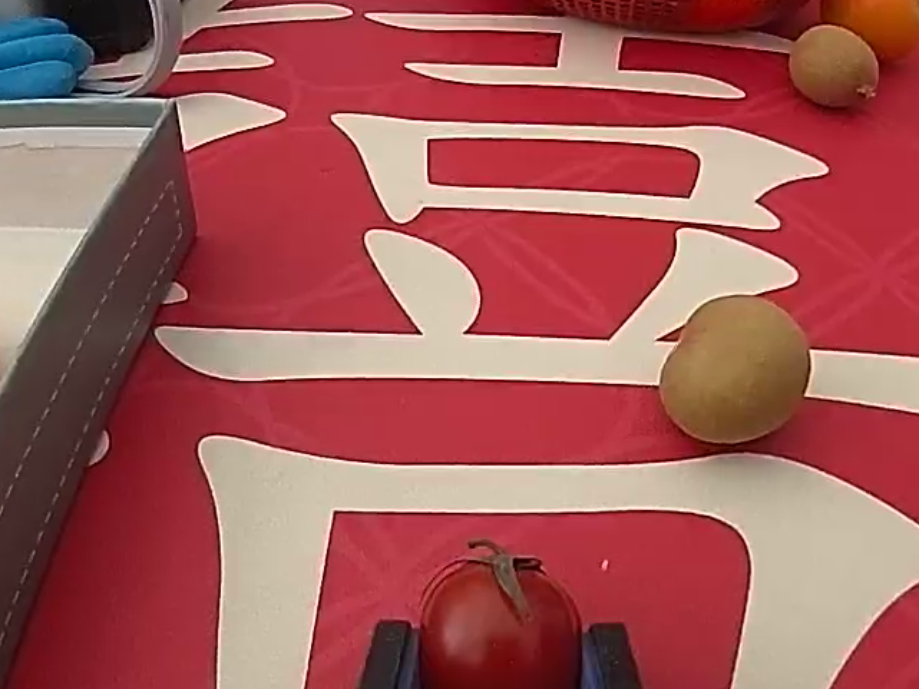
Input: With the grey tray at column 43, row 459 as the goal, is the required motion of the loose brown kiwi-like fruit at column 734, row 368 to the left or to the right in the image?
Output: left
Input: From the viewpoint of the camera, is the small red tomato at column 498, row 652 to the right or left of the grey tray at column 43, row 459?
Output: right
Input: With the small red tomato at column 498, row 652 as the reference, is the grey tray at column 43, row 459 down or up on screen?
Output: up
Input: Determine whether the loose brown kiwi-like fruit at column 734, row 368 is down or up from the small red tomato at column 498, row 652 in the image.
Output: up
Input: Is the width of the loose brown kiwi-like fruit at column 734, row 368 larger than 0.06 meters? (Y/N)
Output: N
